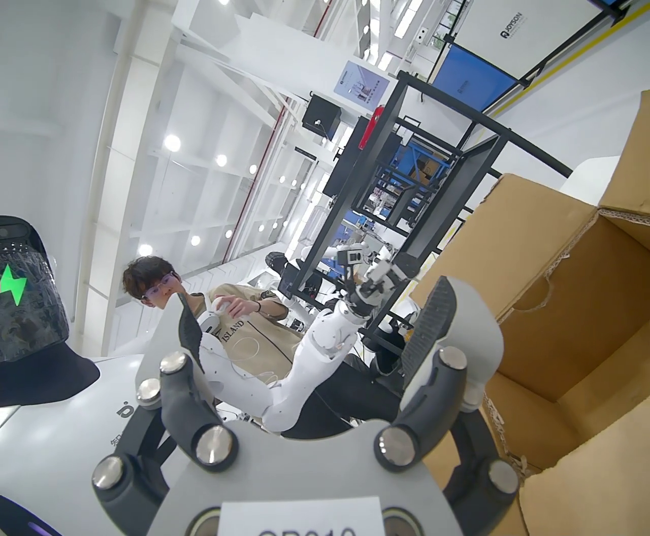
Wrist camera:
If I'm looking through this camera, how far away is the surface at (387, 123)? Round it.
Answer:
0.73 m, roughly.
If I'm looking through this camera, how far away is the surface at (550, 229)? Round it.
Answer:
0.27 m, roughly.
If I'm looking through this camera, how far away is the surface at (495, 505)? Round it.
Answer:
0.06 m, roughly.
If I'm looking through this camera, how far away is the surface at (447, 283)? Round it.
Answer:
0.09 m, roughly.
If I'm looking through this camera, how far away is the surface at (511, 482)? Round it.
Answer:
0.06 m, roughly.
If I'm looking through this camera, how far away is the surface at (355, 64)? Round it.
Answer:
2.59 m, roughly.
